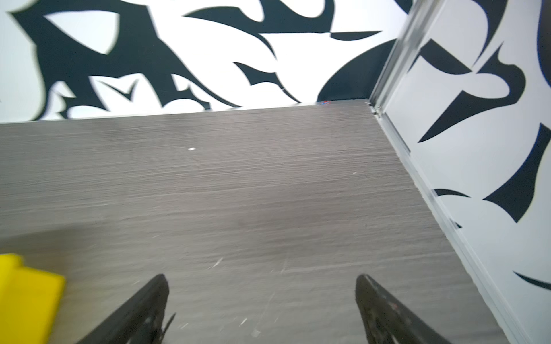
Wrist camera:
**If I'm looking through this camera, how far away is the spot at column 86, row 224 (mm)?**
About 292mm.

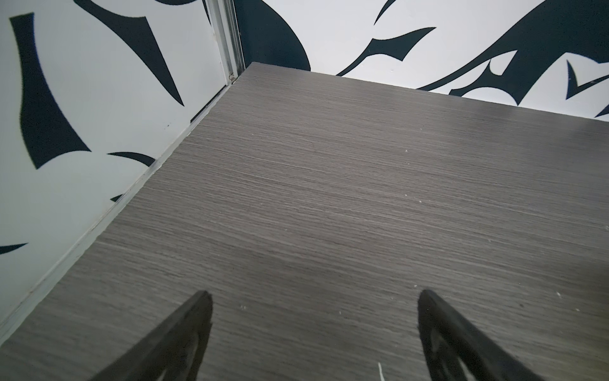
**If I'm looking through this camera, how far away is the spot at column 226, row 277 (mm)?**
About 170mm.

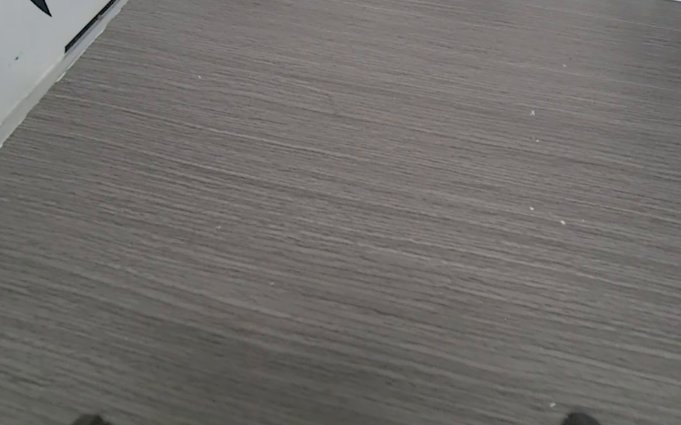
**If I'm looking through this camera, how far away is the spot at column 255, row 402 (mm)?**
About 170mm.

